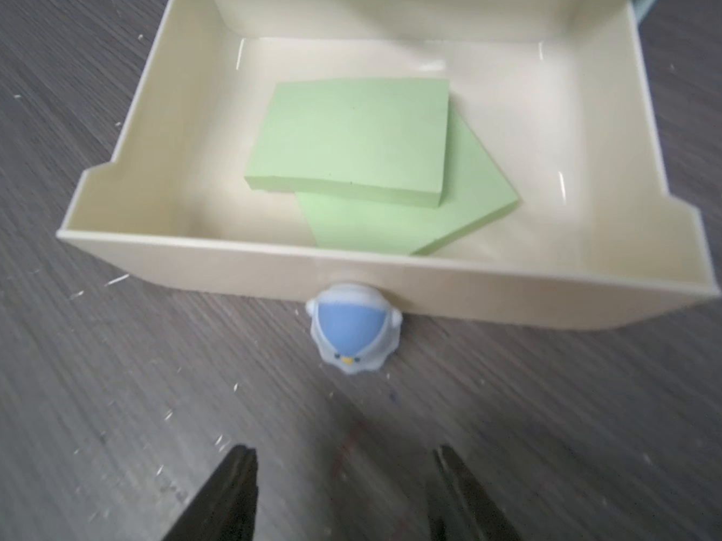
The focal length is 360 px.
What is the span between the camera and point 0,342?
146 millimetres

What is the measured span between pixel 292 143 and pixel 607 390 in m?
0.140

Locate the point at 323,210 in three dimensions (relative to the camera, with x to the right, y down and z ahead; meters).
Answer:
(-0.015, -0.022, 0.143)

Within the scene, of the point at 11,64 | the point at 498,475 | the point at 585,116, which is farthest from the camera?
the point at 11,64

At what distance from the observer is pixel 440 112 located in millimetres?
141

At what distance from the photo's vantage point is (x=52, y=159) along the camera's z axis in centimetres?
17.4

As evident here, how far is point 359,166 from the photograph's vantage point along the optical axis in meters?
0.136

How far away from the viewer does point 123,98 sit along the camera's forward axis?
0.184 metres

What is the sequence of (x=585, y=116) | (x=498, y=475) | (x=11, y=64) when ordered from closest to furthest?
(x=498, y=475), (x=585, y=116), (x=11, y=64)

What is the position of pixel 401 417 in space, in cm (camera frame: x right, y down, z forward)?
(1.4, 4.7, 12.7)

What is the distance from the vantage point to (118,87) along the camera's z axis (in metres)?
0.187

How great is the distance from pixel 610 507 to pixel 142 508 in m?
0.150

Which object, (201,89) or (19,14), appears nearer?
(201,89)

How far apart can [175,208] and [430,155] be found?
0.105 m

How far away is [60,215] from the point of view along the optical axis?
0.163 metres

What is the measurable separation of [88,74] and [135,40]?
0.031 metres

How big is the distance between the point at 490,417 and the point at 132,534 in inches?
4.89

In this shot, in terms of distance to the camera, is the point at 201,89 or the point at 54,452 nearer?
the point at 54,452

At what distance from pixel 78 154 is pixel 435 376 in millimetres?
194

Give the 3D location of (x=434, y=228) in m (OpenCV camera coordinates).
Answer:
(0.027, -0.015, 0.136)

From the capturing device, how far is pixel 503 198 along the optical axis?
13.8 cm

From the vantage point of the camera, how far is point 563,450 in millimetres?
120

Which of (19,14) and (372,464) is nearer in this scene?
(372,464)
